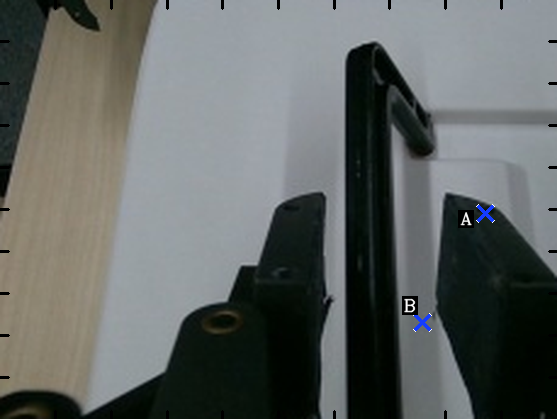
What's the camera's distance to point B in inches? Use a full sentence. Relative to the camera, point B sits at a depth of 4.9 in.
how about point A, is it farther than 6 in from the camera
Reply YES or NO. NO
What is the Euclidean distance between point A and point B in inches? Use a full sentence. The vector from point A to point B has a length of 1.8 in.
